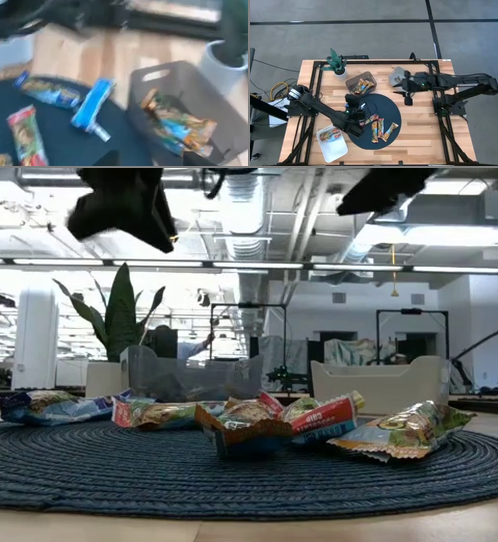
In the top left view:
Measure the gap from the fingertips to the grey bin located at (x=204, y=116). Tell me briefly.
14.5 inches in a straight line.

